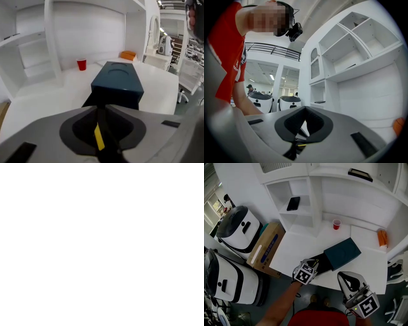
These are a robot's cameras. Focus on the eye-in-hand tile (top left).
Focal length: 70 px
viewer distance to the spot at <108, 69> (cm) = 26
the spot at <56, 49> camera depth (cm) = 30
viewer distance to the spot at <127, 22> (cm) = 45
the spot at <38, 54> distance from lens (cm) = 25
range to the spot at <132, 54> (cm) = 52
